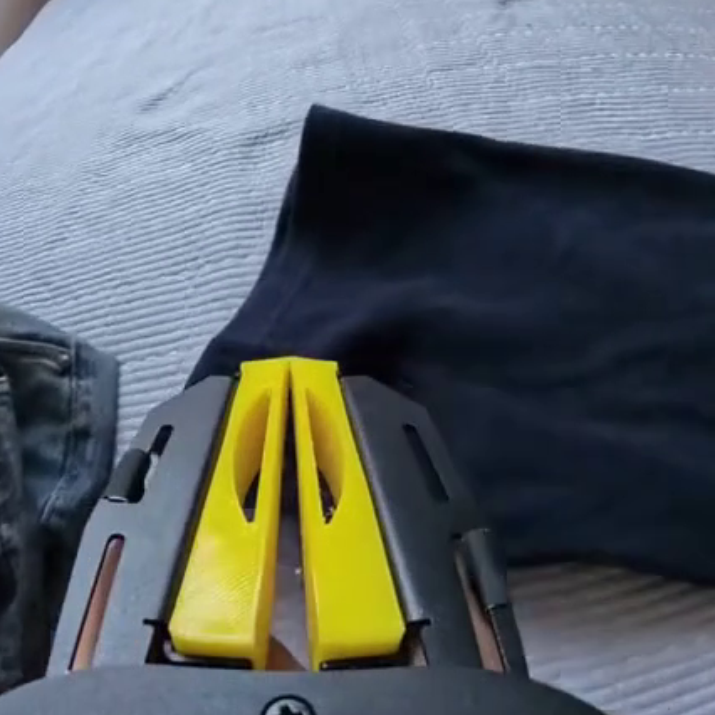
Operator: Tell me the distance between the camera and the spot at (36, 492).
a) 44 centimeters b) 22 centimeters c) 87 centimeters d) 171 centimeters
Robot: b
Operator: I want to know how far the spot at (579, 370) is from the spot at (36, 492).
a) 51 centimeters b) 31 centimeters c) 19 centimeters d) 81 centimeters
Robot: b
Operator: At what distance from the camera does the spot at (490, 128) appear?
a) 38 centimeters b) 70 centimeters c) 129 centimeters d) 20 centimeters
Robot: a
Operator: Estimate the camera's range to the spot at (521, 281).
a) 85 centimeters b) 49 centimeters c) 28 centimeters d) 149 centimeters
Robot: c
Operator: Find the distance between the spot at (182, 304) and the camera.
a) 19 centimeters b) 33 centimeters
Robot: b
Operator: Kindly provide the distance between the spot at (490, 128) and the spot at (182, 304).
a) 30 centimeters b) 16 centimeters
Robot: a
